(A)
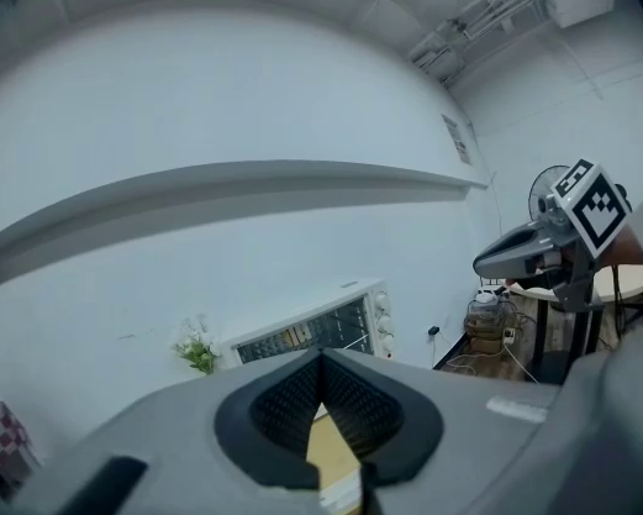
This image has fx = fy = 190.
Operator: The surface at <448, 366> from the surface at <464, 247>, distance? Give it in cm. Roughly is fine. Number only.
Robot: 108
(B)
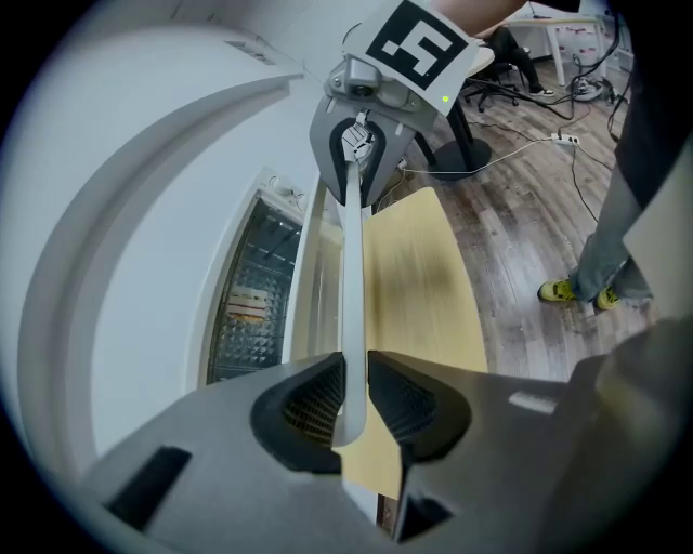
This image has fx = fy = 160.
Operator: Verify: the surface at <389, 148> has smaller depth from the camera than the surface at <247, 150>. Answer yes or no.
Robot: Yes
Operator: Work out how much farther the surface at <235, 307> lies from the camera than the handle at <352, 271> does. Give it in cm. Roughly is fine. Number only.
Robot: 15
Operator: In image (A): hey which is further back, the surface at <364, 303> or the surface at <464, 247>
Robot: surface at <464, 247>
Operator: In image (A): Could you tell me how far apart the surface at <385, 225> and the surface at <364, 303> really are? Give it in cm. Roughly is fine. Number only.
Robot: 71
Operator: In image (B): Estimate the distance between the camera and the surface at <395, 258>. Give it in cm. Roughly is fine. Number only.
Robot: 32
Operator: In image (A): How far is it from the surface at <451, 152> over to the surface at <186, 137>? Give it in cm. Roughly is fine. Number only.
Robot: 189
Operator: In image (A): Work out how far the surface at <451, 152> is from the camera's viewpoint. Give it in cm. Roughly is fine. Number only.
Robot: 134
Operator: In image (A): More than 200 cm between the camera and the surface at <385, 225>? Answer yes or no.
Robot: No
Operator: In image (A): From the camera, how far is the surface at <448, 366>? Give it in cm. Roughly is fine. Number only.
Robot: 121
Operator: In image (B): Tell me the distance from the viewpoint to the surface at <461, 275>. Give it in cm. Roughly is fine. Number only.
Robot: 22
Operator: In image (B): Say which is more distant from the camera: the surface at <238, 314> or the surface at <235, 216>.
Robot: surface at <238, 314>
